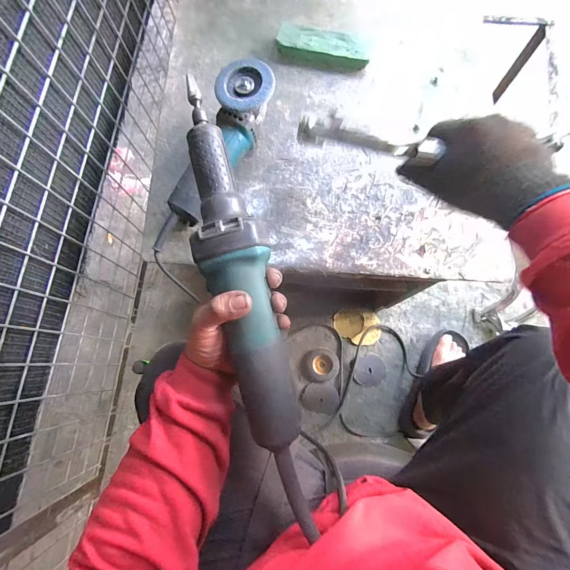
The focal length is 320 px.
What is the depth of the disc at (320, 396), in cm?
87.2
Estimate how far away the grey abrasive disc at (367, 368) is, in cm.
88.7
